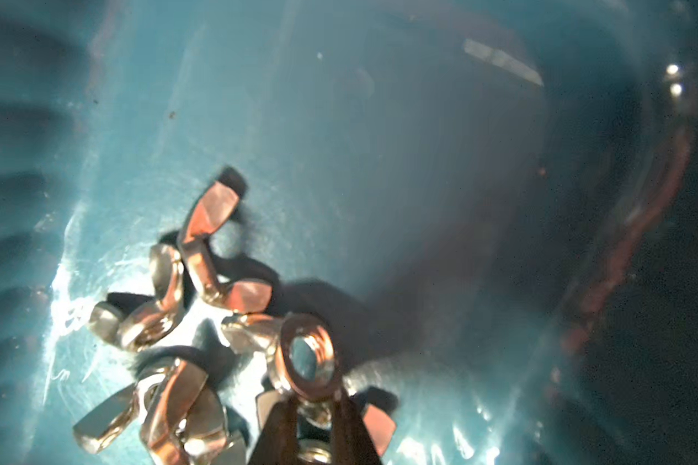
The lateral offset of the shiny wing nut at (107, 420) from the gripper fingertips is 6 cm left.
